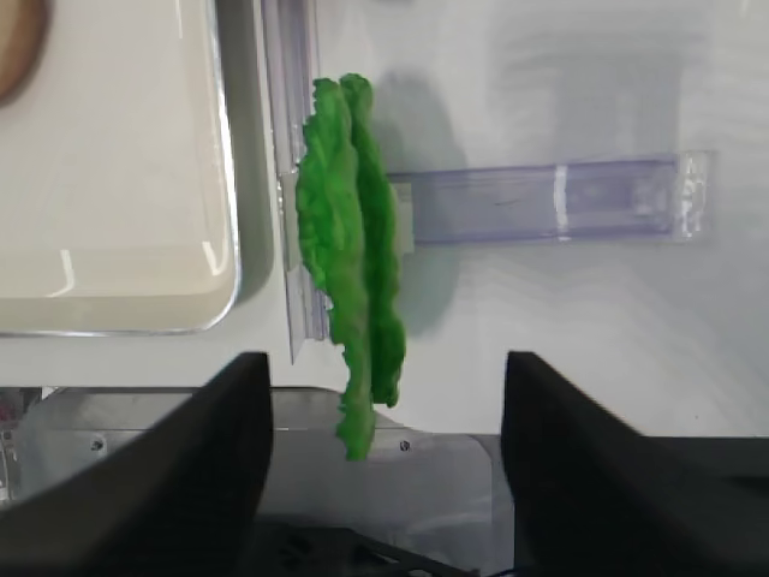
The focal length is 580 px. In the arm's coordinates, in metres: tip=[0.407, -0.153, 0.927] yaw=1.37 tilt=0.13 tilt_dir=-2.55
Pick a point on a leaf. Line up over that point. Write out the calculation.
Leaf: at (352, 254)
Going straight down, the gripper lands at: (400, 313)
Error right in the image ≈ -0.010 m
Error up in the image ≈ 0.021 m
Image right, in the arm's axes = (cos(yaw), sin(yaw)) = (cos(1.37), sin(1.37)) = (0.199, 0.980)
Image up, in the arm's axes = (-sin(yaw), cos(yaw)) = (-0.980, 0.199)
Move = error right × image right + error up × image up = -0.010 × (0.199, 0.980) + 0.021 × (-0.980, 0.199) = (-0.023, -0.006) m
Target = tip + move = (0.407, -0.153) + (-0.023, -0.006) = (0.384, -0.159) m
Distance to move = √((-0.023)² + (-0.006)²) = 0.024 m
Lined up to begin with (within 0.02 m)? 0.024 ≥ 0.02, so no
